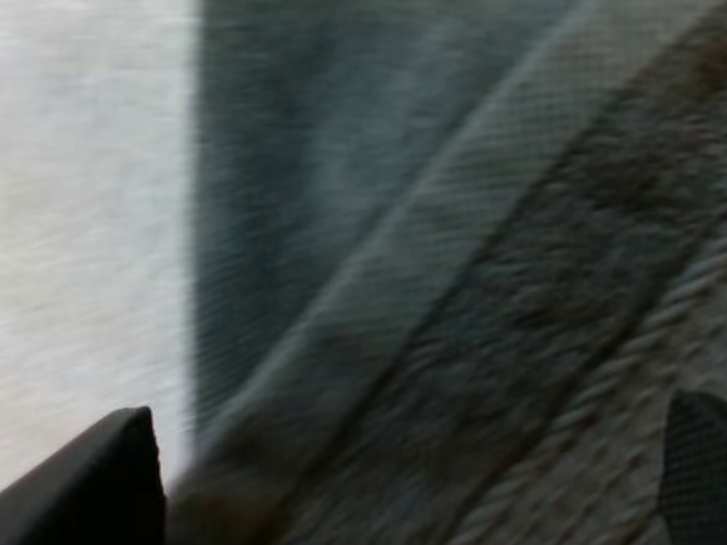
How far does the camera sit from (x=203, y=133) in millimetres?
194

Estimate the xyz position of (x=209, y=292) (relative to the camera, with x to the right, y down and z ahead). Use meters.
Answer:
(-0.039, 0.005, 0.195)

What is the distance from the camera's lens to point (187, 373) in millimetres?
199

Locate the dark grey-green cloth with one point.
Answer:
[456, 286]

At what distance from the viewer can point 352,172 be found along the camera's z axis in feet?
0.593

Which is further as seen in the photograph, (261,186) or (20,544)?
(261,186)

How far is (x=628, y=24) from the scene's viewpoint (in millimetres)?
158

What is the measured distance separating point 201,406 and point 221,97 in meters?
0.078

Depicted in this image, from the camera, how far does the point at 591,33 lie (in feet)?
0.526

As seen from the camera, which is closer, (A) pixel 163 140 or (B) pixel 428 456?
(B) pixel 428 456

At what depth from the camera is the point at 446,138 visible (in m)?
0.173

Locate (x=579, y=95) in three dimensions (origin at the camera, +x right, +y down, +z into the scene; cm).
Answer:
(4.5, -3.7, 16.2)

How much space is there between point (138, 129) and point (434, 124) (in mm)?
80

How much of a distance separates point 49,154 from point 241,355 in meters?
0.079

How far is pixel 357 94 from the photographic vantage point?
180 millimetres

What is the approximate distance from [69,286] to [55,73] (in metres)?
0.058

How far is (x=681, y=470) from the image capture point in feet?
0.371

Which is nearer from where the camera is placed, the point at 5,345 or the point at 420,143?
the point at 420,143
